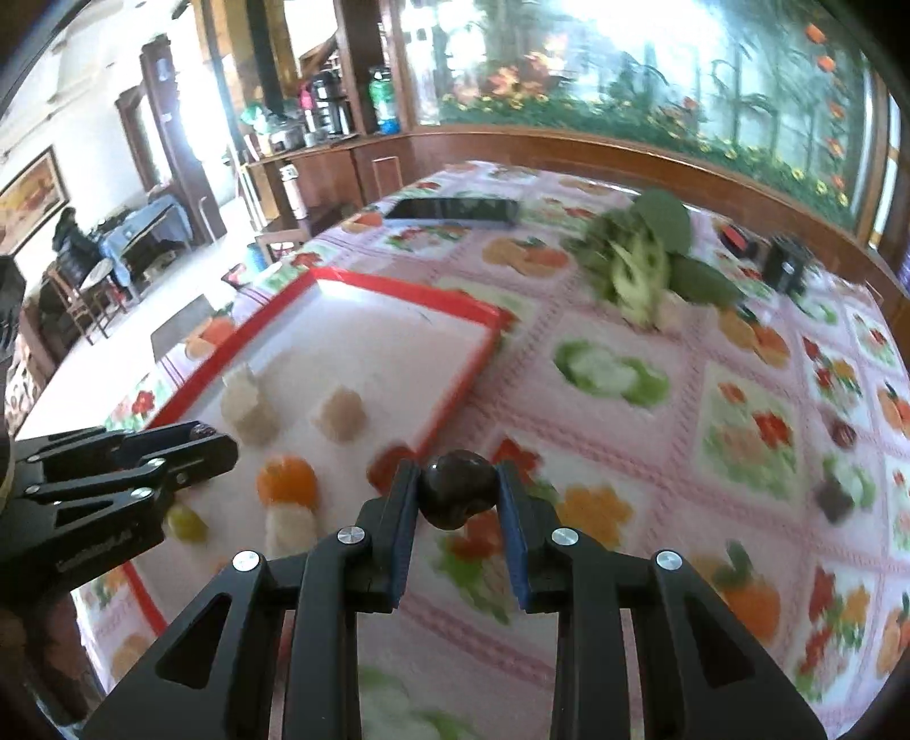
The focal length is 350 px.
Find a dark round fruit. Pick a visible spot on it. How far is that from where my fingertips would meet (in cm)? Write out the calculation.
Where the fingertips would meet: at (455, 476), depth ≈ 12.9 cm
Dark round fruit: at (459, 484), depth ≈ 10.9 cm
Ahead = object depth - fingertip depth = 10.9 - 12.9 = -2.0 cm
Right of the fingertips ≈ 0.1 cm
Down from the fingertips ≈ -0.3 cm
Total distance = sqrt(ahead^2 + right^2 + down^2) = sqrt((-2.0)^2 + 0.1^2 + (-0.3)^2) = 2.0 cm
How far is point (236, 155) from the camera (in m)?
1.42
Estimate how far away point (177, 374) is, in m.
0.27
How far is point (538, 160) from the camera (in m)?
1.00
